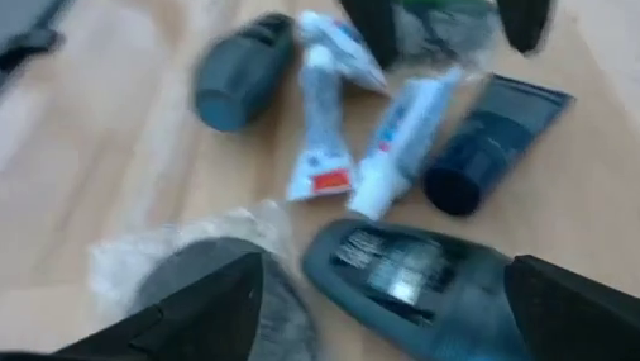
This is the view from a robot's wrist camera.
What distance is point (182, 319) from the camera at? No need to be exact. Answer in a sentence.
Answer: I'd say 7 cm.
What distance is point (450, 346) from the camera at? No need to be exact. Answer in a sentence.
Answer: I'd say 12 cm.
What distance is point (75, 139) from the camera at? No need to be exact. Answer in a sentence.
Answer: I'd say 28 cm.
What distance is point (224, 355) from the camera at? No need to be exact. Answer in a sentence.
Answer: I'd say 8 cm.
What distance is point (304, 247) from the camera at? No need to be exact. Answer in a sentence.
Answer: I'd say 19 cm.
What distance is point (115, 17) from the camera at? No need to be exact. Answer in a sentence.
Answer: I'd say 37 cm.
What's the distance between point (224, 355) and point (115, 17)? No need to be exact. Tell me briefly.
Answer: 38 cm
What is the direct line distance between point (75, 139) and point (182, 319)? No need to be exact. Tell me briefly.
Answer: Roughly 25 cm in a straight line.
